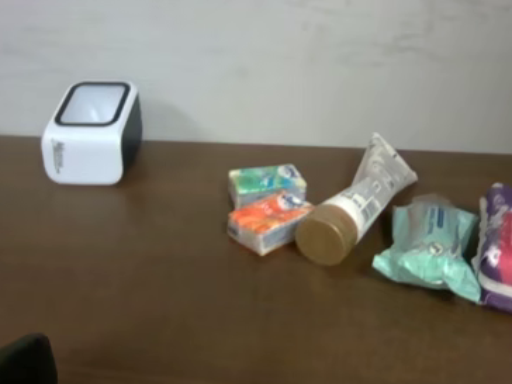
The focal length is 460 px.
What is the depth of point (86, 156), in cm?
50.5
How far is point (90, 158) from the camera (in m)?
0.51
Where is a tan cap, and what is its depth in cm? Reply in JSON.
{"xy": [327, 235], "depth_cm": 38.8}
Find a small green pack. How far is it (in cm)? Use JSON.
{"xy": [265, 183], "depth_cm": 47.9}
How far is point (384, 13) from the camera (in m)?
0.55
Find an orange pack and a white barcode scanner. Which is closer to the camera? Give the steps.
Orange pack: pixel (269, 222), depth ~ 41.5 cm
White barcode scanner: pixel (93, 131), depth ~ 50.1 cm
Compare the depths: 41.5 < 50.1
Answer: orange pack
